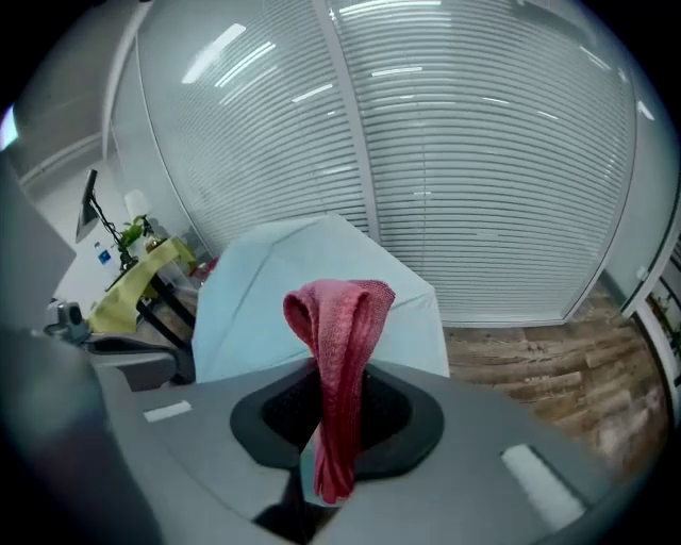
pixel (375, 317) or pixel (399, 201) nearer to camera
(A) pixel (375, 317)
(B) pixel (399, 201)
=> A
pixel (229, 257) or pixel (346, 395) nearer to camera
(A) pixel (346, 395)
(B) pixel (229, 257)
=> A
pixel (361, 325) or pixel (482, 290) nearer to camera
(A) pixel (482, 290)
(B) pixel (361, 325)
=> B
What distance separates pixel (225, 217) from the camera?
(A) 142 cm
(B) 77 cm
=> B
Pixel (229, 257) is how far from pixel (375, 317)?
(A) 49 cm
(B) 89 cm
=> A
